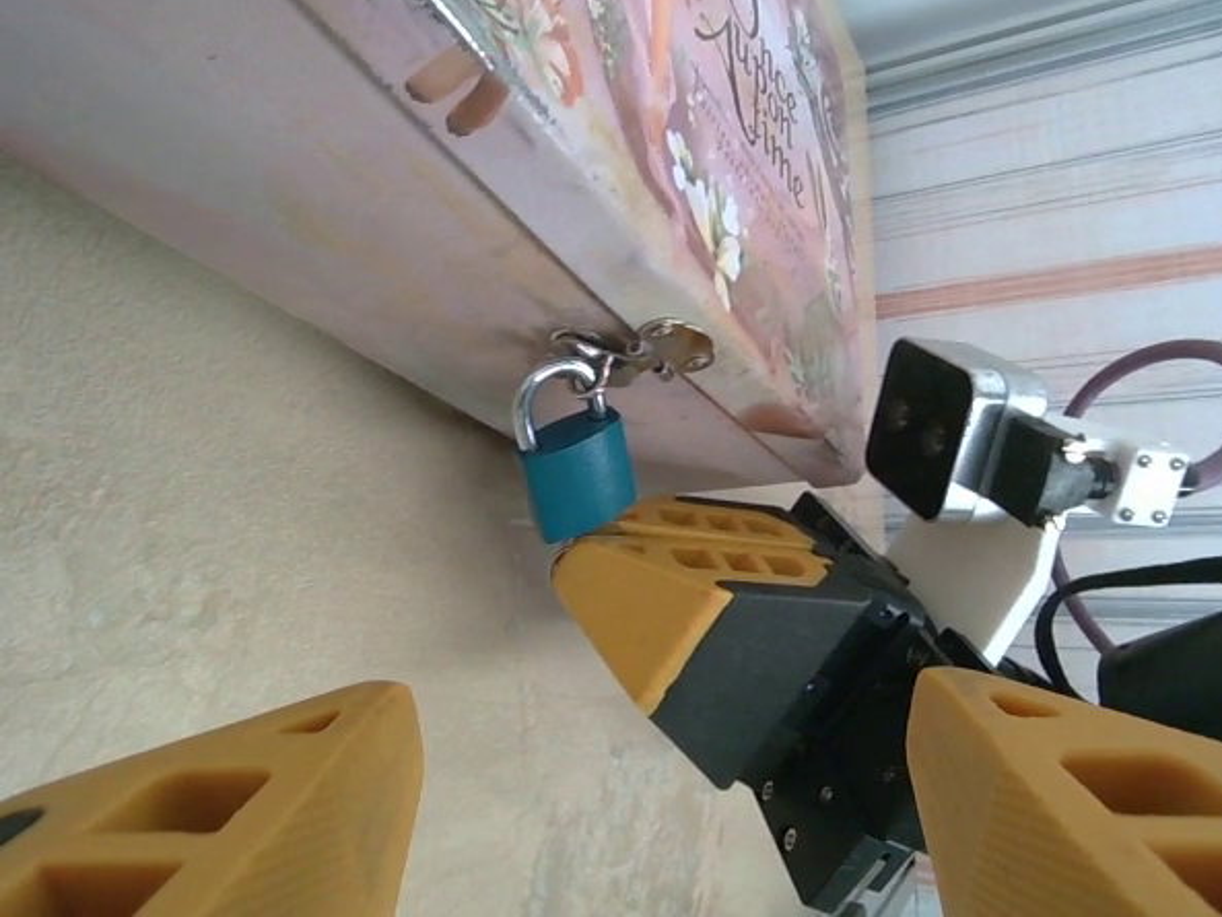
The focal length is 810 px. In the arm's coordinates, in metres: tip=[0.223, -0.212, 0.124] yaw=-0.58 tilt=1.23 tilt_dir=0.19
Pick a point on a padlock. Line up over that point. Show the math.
Padlock: pixel (573, 458)
Going straight down, the gripper lands at: (101, 678)
Gap right in the picture ≈ 0.053 m
Gap up in the picture ≈ 0.045 m
Picture right, in the arm's axes = (cos(yaw), sin(yaw)) = (cos(-0.58), sin(-0.58)) = (0.836, -0.548)
Picture up, in the arm's axes = (-sin(yaw), cos(yaw)) = (0.548, 0.836)
Move = gap right × picture right + gap up × picture up = 0.053 × (0.836, -0.548) + 0.045 × (0.548, 0.836) = (0.069, 0.009) m
Goal = tip + move = (0.223, -0.212) + (0.069, 0.009) = (0.292, -0.203) m
Length of the move = √(0.069² + 0.009²) = 0.070 m
Already lined up (within 0.02 m)? 0.070 ≥ 0.02, so no
